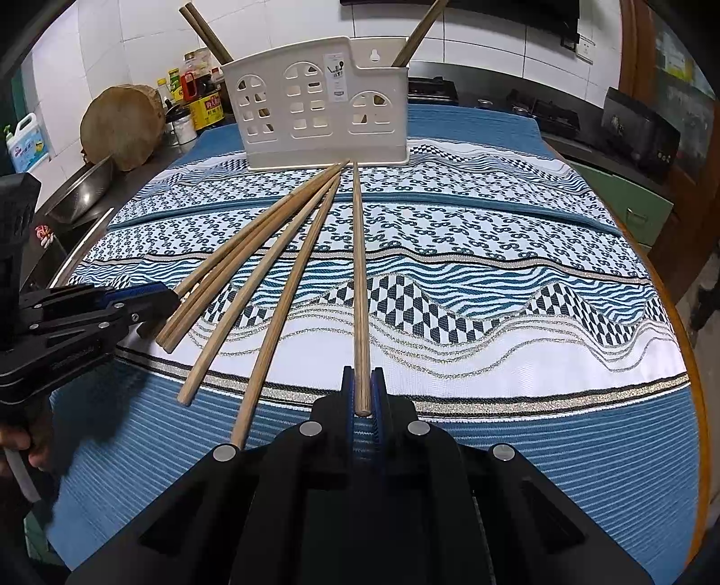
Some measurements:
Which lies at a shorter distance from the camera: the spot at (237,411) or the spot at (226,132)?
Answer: spot at (237,411)
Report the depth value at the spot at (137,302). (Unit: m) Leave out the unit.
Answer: 0.13
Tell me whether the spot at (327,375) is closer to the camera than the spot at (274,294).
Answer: yes
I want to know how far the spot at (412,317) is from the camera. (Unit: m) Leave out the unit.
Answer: 0.15
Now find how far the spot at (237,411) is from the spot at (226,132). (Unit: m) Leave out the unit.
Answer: 0.55
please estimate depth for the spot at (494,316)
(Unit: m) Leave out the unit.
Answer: 0.14
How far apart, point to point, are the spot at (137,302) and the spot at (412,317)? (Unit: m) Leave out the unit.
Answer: 0.17
